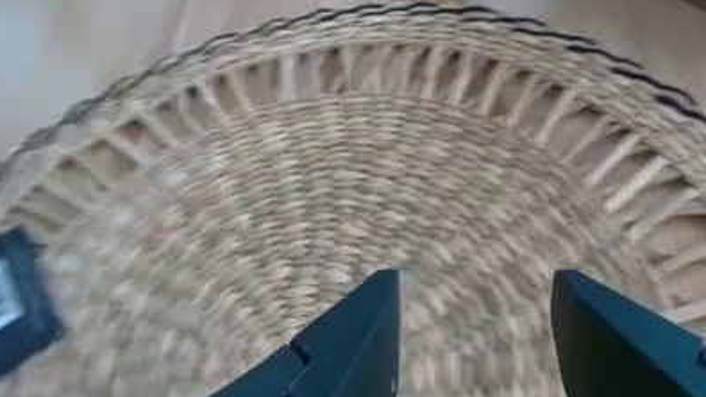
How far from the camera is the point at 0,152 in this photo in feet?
1.016

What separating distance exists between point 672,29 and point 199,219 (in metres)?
0.228

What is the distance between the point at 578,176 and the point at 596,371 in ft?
0.492

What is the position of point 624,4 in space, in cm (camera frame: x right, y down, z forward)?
(13.3, -9.5, 26.8)

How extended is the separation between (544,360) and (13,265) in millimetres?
212

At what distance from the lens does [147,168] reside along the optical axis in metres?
0.276

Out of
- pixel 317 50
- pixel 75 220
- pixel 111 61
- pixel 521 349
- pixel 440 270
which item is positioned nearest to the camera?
pixel 521 349

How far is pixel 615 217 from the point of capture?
203 millimetres

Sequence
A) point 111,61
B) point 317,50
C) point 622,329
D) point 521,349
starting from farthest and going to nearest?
point 111,61
point 317,50
point 521,349
point 622,329

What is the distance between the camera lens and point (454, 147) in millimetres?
240

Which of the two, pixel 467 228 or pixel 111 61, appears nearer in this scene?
pixel 467 228

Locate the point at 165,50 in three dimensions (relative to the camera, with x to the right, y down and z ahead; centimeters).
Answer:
(-10.0, -8.0, 32.9)

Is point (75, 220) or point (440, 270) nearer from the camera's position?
point (440, 270)

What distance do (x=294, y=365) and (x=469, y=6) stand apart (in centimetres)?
25.7

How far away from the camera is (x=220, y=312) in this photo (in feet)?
0.728

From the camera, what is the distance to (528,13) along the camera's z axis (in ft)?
0.915

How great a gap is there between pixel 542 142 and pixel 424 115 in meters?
0.053

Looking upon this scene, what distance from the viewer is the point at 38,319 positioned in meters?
0.236

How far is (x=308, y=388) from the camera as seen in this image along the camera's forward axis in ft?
0.209

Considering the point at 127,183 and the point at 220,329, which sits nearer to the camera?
the point at 220,329

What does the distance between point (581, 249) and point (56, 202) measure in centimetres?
22.7

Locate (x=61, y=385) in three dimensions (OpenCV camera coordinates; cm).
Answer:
(-10.2, 6.6, 22.1)

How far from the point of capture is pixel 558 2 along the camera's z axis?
0.278m
